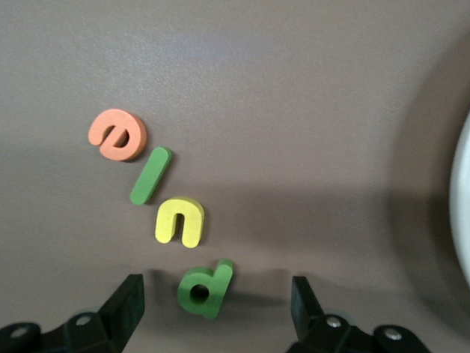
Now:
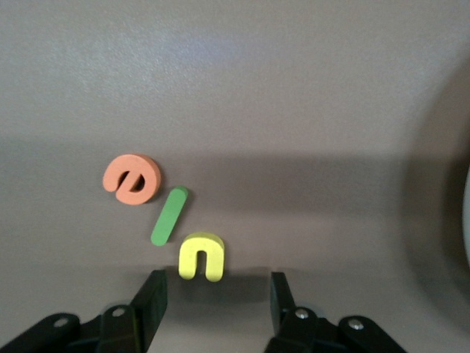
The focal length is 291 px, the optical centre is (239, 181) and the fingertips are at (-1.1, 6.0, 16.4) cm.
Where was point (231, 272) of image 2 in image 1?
[211, 242]
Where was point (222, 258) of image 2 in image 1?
[200, 223]
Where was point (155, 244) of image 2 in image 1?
[134, 204]
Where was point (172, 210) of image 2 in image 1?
[153, 169]
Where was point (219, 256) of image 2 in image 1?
[197, 221]
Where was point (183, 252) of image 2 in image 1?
[161, 213]
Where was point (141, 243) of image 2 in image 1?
[121, 205]
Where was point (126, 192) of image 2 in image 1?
[109, 147]
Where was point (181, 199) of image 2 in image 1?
[163, 159]
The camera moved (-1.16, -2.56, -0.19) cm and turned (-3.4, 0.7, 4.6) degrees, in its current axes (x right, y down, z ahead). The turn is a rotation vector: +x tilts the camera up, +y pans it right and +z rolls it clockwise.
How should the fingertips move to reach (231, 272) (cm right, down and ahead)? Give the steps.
In image 1: (211, 242)
Lens distortion: small
With the camera's turn undone = (211, 242) rotated by (3.4, -0.7, -4.6) degrees = (212, 226)
Disparity in y = 226 - 272 = -46 px
Pixels from centre = 226 - 181 = 45 px
Depth = (focal length * move down - pixels from centre * move ahead) / disparity = (291 * (-2.56) - 45 * (-0.19)) / (-46) = (-744.96 - (-8.55)) / (-46) = -736.41 / (-46) = 16.0 cm
Right of the camera = (x - centre x) * depth / focal length = (231 - 239) * 16.0 / 291 = -0.4 cm
Down from the camera = (y - centre y) * depth / focal length = (272 - 181) * 16.0 / 291 = 5.0 cm
Offset = (right, down, depth) - fingertips = (-0.4, 5.0, 16.0) - (-1.1, 6.0, 16.4) = (0.7, -1.0, -0.4) cm
Is that point where the fingertips would close? yes
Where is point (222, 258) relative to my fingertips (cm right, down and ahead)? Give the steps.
In image 1: (200, 223)
Lens distortion: small
With the camera's turn undone = (200, 223) rotated by (3.4, -0.7, -4.6) degrees = (199, 209)
Disparity in y = 209 - 258 = -49 px
Pixels from centre = 209 - 181 = 28 px
Depth = (focal length * move down - pixels from centre * move ahead) / disparity = (291 * (-2.56) - 28 * (-0.19)) / (-49) = (-744.96 - (-5.32)) / (-49) = -739.64 / (-49) = 15.1 cm
Right of the camera = (x - centre x) * depth / focal length = (222 - 239) * 15.1 / 291 = -0.9 cm
Down from the camera = (y - centre y) * depth / focal length = (258 - 181) * 15.1 / 291 = 4.0 cm
Offset = (right, down, depth) - fingertips = (-0.9, 4.0, 15.1) - (-1.1, 6.0, 16.4) = (0.2, -2.0, -1.3) cm
Is that point where the fingertips would close? no
